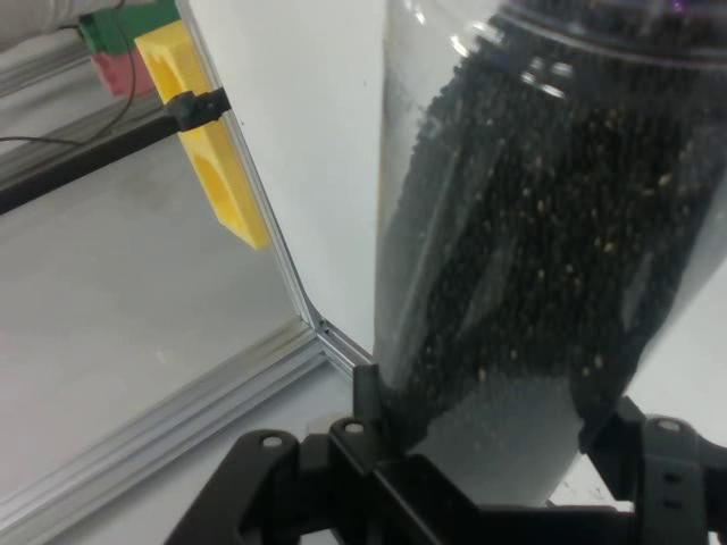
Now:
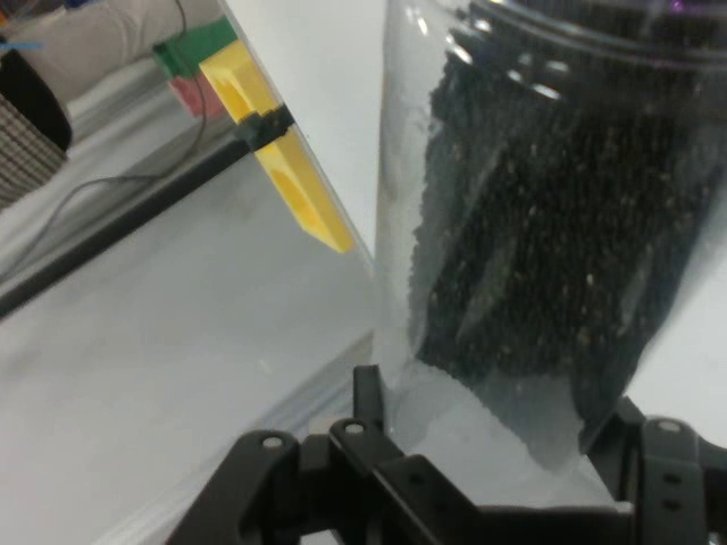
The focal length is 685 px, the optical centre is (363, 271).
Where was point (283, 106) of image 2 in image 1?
[221, 90]
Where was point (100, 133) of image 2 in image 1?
[7, 98]
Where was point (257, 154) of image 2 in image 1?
[181, 137]
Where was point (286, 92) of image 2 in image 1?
[227, 76]
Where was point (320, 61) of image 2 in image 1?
[269, 48]
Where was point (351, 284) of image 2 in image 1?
[259, 283]
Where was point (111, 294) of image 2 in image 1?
out of view
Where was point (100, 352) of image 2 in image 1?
out of view
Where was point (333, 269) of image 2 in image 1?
[242, 267]
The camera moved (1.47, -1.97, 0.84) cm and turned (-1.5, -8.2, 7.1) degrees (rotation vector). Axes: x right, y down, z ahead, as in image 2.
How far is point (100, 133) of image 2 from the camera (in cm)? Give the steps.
Match in image 1: (7, 98)
Lens distortion: small
Without the rotation = (7, 98) rotated by (1.5, 8.2, -7.1) degrees = (104, 127)
Parallax in y = 127 − 133 = -6 px, too small to triangulate
Depth ≈ 236.6 cm
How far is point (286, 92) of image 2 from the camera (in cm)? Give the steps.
Match in image 1: (227, 76)
Lens distortion: small
Without the rotation = (227, 76) rotated by (1.5, 8.2, -7.1) degrees = (302, 73)
Parallax in y = 73 − 92 = -19 px
Pixels from centre = 73 − 271 = -198 px
Depth = (focal length × move down − pixels from centre × move ahead) ÷ parallax = (685 × (-1.97) − (-198) × 0.84) ÷ (-19) = (-1349.45 − (-166.32)) ÷ (-19) = -1183.13 ÷ (-19) = 62.3 cm
